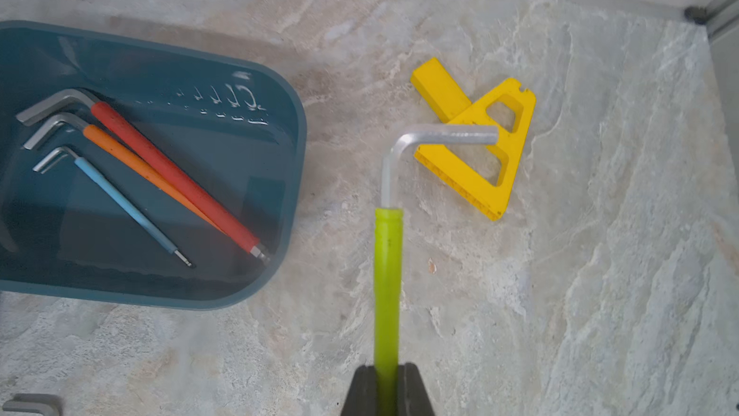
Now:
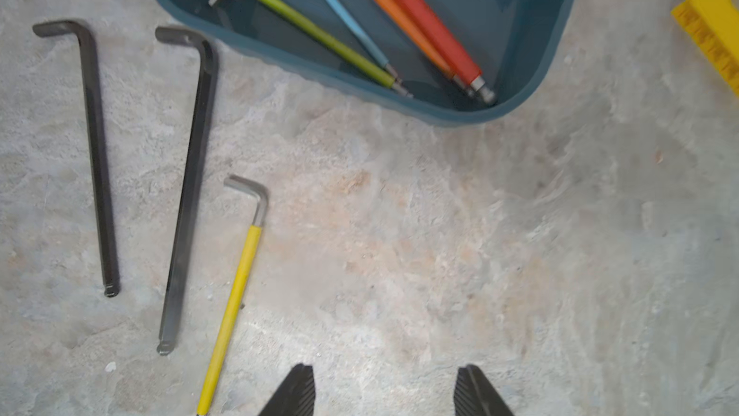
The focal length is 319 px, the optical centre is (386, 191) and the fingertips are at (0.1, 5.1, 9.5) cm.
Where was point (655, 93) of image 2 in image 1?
[417, 217]
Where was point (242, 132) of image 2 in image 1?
[29, 344]
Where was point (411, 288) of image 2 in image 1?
out of view
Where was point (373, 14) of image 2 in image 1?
[164, 200]
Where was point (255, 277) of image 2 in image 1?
out of view
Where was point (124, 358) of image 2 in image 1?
out of view
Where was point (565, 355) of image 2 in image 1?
out of view
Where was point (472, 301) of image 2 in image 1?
out of view
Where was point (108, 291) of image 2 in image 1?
out of view
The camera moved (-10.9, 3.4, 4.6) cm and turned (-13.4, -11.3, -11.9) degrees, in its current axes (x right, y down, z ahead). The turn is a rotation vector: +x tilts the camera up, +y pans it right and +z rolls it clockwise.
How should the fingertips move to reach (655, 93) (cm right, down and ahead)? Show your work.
Same point in image 1: (417, 217)
Lens distortion: small
With the camera's turn undone = (417, 217) rotated by (13.4, 11.3, 11.9) degrees = (484, 155)
Disparity in x = 484 − 655 = -171 px
Pixels from centre = 484 − 386 = 98 px
Depth = (focal length × move right − pixels from centre × move ahead) / disparity = (319 × (-10.9) − 98 × 4.6) / (-171) = (-3477.1 − 450.8) / (-171) = -3927.9 / (-171) = 23.0 cm
Right of the camera ≈ 19.5 cm
Down from the camera ≈ -6.7 cm
From the fingertips = (right, down, depth) − fingertips = (19.5, -6.7, 23.0) − (0.1, 5.1, 9.5) = (19.4, -11.8, 13.5) cm
Would the fingertips close on that exact spot? no
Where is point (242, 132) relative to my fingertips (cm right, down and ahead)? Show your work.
Same point in image 1: (29, 344)
Lens distortion: small
With the camera's turn undone = (29, 344) rotated by (13.4, 11.3, 11.9) degrees = (148, 190)
Disparity in x = 148 − 242 = -94 px
Pixels from centre = 148 − 386 = -238 px
Depth = (focal length × move right − pixels from centre × move ahead) / disparity = (319 × (-10.9) − (-238) × 4.6) / (-94) = (-3477.1 − (-1094.8)) / (-94) = -2382.3 / (-94) = 25.3 cm
Right of the camera ≈ -11.5 cm
Down from the camera ≈ -4.4 cm
From the fingertips = (right, down, depth) − fingertips = (-11.5, -4.4, 25.3) − (0.1, 5.1, 9.5) = (-11.6, -9.5, 15.8) cm
Would the fingertips close on that exact spot? no
